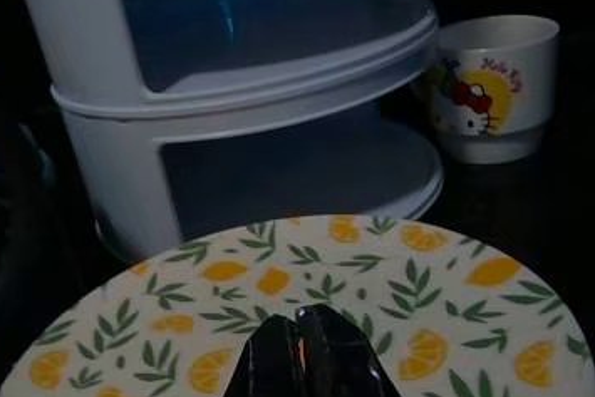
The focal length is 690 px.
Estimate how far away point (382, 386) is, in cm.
8.2
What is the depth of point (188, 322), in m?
0.266
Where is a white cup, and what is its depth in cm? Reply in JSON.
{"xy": [490, 77], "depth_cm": 43.1}
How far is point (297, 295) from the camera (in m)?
0.265
